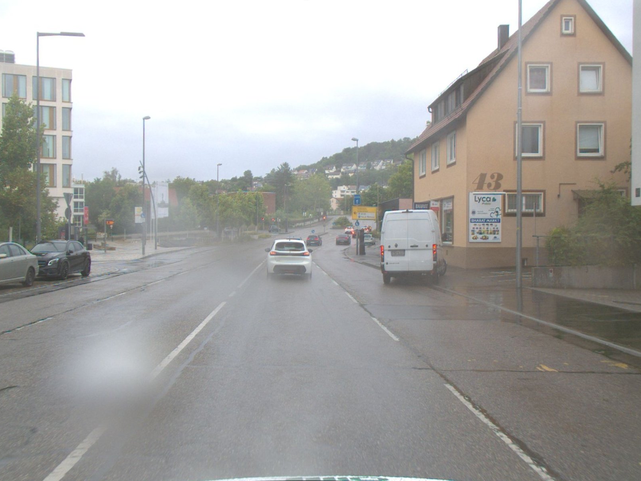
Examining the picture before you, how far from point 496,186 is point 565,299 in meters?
10.1

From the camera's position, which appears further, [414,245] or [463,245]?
[463,245]

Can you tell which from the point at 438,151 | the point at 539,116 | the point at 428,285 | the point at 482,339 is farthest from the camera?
the point at 438,151

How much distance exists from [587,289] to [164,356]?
50.2 ft

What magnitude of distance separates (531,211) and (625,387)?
968 inches

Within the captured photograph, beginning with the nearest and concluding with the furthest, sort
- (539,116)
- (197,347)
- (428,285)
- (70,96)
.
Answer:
(197,347), (428,285), (539,116), (70,96)

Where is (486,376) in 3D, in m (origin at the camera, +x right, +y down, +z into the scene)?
(1.91, 1.49, 7.52)

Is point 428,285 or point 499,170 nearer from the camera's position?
point 428,285

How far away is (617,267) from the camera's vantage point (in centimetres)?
2281

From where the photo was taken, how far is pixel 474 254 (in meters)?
30.5

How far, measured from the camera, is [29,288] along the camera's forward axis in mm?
20174

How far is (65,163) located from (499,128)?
201 ft

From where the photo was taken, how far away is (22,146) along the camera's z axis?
32070 millimetres

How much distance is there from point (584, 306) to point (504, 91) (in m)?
12.2

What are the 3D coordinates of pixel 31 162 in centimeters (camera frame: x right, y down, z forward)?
(-1502, -385, 3318)

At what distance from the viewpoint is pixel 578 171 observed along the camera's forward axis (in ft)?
101

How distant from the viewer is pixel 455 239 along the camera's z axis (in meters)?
32.6

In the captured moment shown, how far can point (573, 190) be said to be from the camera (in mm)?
30658

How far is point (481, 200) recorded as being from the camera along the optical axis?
30451 millimetres

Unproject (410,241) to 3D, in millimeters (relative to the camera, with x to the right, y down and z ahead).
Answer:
(3081, 21, 22345)

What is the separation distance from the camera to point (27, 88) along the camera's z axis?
75304 mm

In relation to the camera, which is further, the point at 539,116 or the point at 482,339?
the point at 539,116

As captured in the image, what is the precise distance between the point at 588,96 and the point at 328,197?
3113 centimetres
